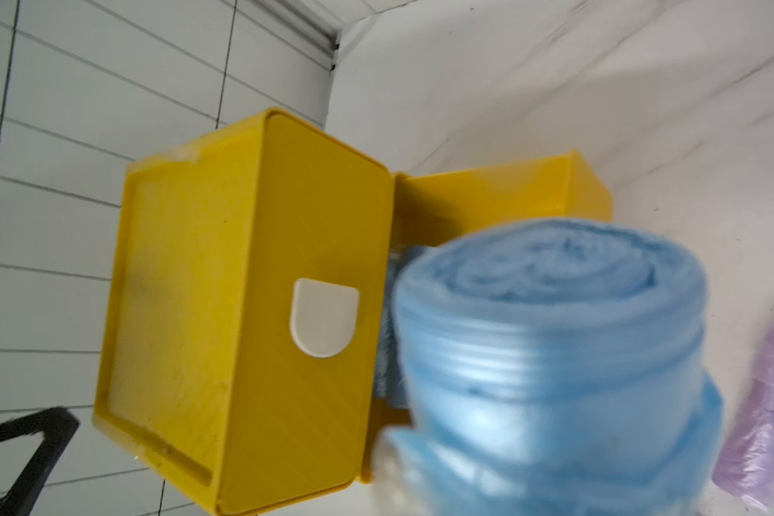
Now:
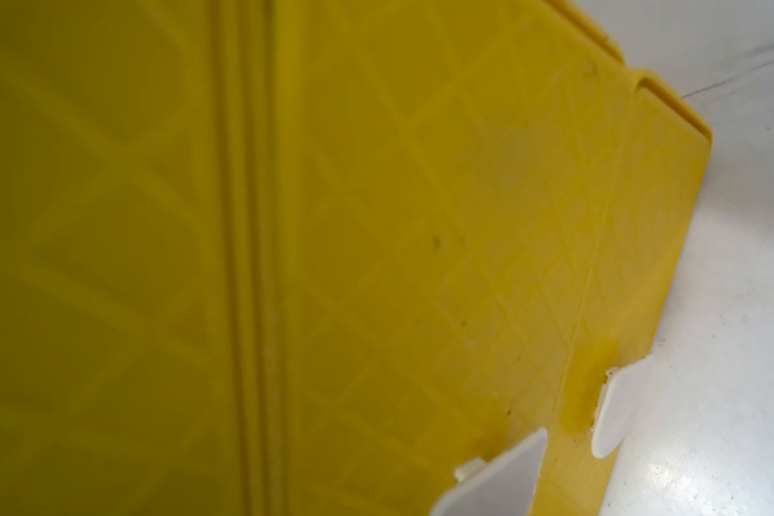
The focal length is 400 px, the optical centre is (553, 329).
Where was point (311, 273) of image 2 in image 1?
[389, 247]
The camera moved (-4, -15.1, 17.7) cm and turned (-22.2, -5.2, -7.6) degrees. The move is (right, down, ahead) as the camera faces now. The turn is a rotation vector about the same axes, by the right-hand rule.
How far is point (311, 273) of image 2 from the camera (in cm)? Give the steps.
Same point in image 1: (389, 247)
Lens distortion: small
With the camera's turn undone = (389, 247) rotated by (22.2, 5.2, 7.6) degrees = (429, 45)
Disparity in y = 45 - 273 = -228 px
Pixels from centre = 45 - 329 = -284 px
Depth = (focal length · move down - pixels from centre · move ahead) / disparity = (400 · (-15.1) - (-284) · 17.7) / (-228) = (-6040 - (-5026.8)) / (-228) = -1013.2 / (-228) = 4.4 cm
